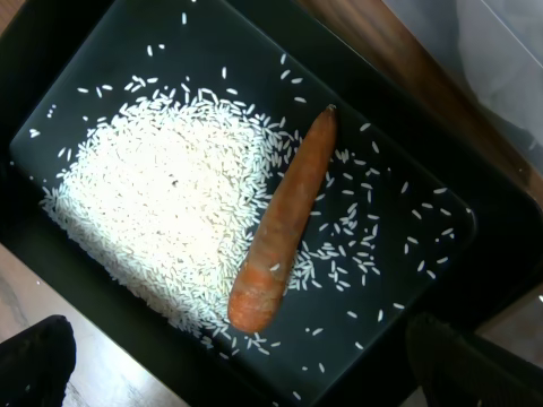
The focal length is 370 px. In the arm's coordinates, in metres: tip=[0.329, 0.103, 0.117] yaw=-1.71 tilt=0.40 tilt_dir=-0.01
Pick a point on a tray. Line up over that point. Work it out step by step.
Tray: at (492, 250)
Where the gripper would land: (247, 255)
Offset right in the picture ≈ 0.133 m
Offset up in the picture ≈ 0.004 m
Picture right, in the arm's axes = (cos(yaw), sin(yaw)) = (cos(-1.71), sin(-1.71)) = (-0.139, -0.990)
Picture up, in the arm's axes = (-sin(yaw), cos(yaw)) = (0.990, -0.139)
Move = offset right * picture right + offset up * picture up = 0.133 * (-0.139, -0.990) + 0.004 * (0.990, -0.139) = (-0.015, -0.132) m
Goal = tip + move = (0.329, 0.103) + (-0.015, -0.132) = (0.314, -0.029) m
Length of the move = sqrt((-0.015)^2 + (-0.132)^2) = 0.133 m
Already lined up (within 0.02 m)? 0.133 >= 0.02, so no
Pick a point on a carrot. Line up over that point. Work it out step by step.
Carrot: at (261, 280)
Where the gripper would land: (247, 255)
Offset right in the picture ≈ 0.008 m
Offset up in the picture ≈ -0.013 m
Picture right, in the arm's axes = (cos(yaw), sin(yaw)) = (cos(-1.71), sin(-1.71)) = (-0.139, -0.990)
Picture up, in the arm's axes = (-sin(yaw), cos(yaw)) = (0.990, -0.139)
Move = offset right * picture right + offset up * picture up = 0.008 * (-0.139, -0.990) + (-0.013) * (0.990, -0.139) = (-0.014, -0.006) m
Goal = tip + move = (0.329, 0.103) + (-0.014, -0.006) = (0.315, 0.097) m
Length of the move = sqrt((-0.014)^2 + (-0.006)^2) = 0.015 m
Already lined up (within 0.02 m)? 0.015 < 0.02, so yes
